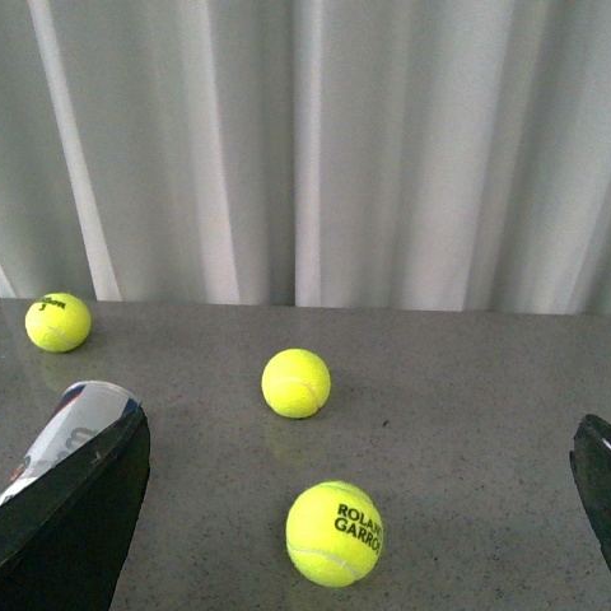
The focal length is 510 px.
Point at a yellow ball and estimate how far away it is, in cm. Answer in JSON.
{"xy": [334, 531], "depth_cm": 32.5}
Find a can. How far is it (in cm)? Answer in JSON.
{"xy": [91, 404], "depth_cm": 39.3}
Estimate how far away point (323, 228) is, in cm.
64.4
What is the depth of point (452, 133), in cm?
58.5
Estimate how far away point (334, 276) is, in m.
0.693
